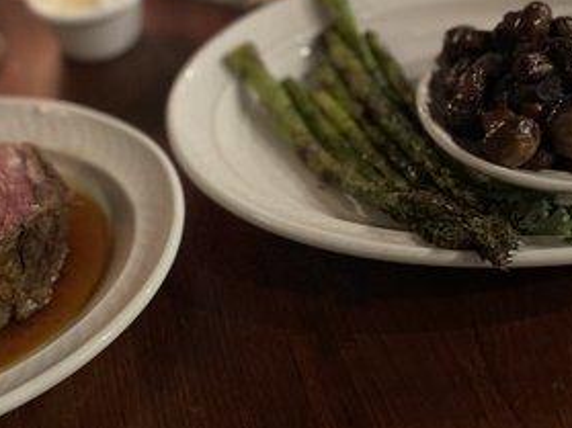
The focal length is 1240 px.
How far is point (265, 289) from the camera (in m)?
0.54
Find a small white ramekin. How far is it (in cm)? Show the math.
Pixel: (93, 23)
Edge pixels: (25, 3), (138, 35)
Span in the image = sqrt((138 - 25)^2 + (35 - 3)^2) = 117 px
Real span ≈ 6.6 cm
Distance from the camera = focal length * real span / span in the image = 1240 * 6.6 / 117 = 69.9 cm
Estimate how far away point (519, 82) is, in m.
0.51
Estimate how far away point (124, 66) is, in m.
0.70
